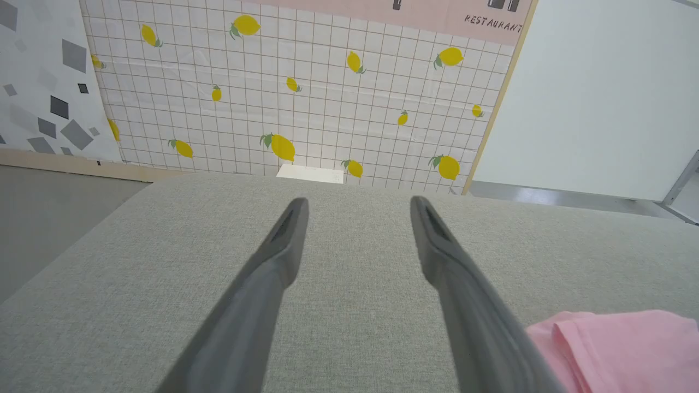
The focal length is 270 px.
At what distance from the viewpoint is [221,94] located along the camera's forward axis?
825 millimetres

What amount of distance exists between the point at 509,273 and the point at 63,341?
39.8 cm

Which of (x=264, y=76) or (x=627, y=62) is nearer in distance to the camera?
(x=264, y=76)

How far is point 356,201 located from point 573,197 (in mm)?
1344

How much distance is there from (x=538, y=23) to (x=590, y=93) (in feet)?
1.198

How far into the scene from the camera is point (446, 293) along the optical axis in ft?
0.262

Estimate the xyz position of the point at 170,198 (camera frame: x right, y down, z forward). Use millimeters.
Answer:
(-240, 18, 359)

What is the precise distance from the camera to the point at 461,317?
0.071 m

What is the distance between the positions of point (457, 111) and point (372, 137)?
284 millimetres

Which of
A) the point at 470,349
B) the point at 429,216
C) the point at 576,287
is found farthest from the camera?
the point at 576,287

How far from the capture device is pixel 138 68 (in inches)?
30.80

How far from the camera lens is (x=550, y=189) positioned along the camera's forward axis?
3.935ft

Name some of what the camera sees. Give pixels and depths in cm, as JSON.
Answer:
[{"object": "lemon-print wall panel", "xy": [306, 108], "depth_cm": 84.9}]

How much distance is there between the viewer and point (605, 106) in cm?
100.8

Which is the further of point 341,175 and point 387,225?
point 341,175

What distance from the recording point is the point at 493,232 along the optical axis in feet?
1.157

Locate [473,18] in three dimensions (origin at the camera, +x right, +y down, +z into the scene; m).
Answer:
(0.351, -0.467, 0.733)

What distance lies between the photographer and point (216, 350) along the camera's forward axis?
0.054 meters
